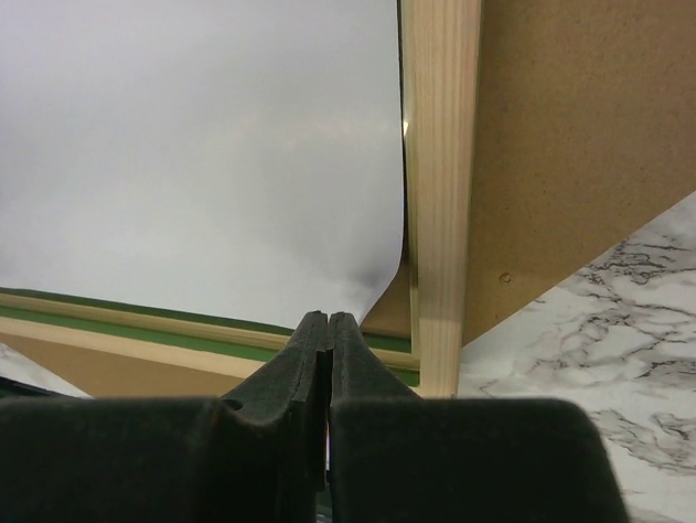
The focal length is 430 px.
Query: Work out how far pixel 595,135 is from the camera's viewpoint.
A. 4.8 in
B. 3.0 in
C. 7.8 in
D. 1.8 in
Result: A
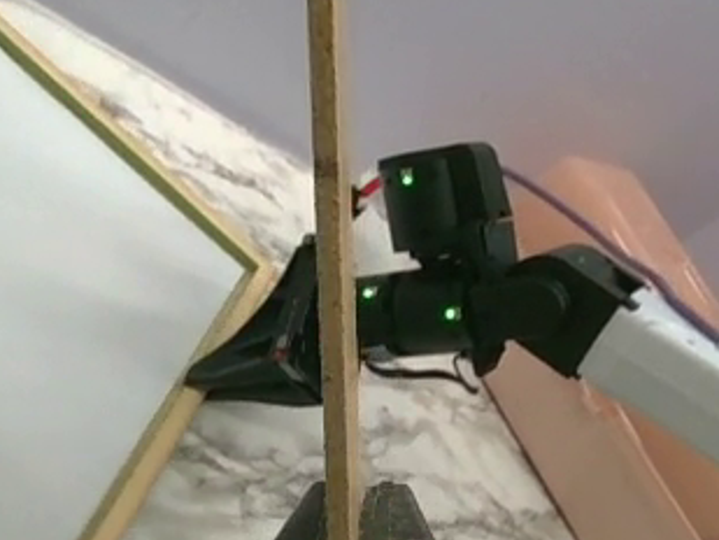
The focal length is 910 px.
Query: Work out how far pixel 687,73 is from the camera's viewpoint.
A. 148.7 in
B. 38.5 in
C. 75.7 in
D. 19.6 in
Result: B
